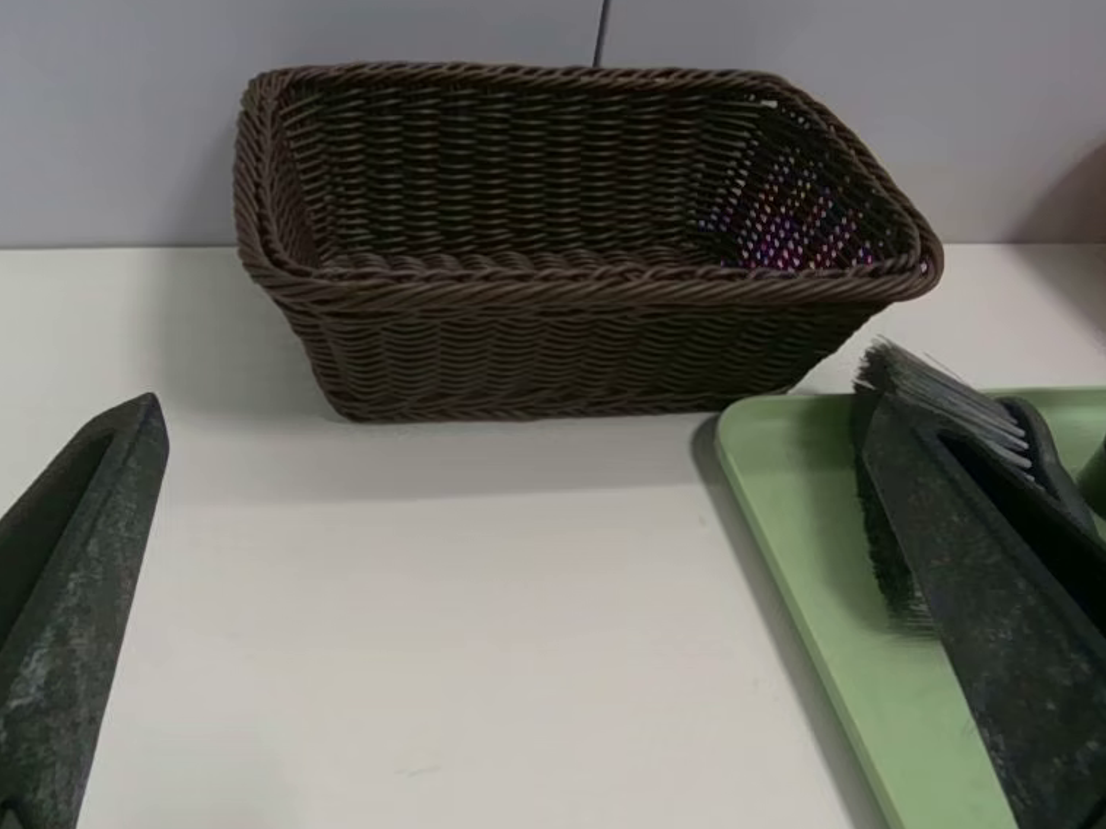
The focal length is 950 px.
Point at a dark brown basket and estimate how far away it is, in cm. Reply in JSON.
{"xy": [553, 240], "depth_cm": 54.4}
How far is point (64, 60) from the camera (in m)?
0.469
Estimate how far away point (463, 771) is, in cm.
31.8
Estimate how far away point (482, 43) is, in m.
0.486
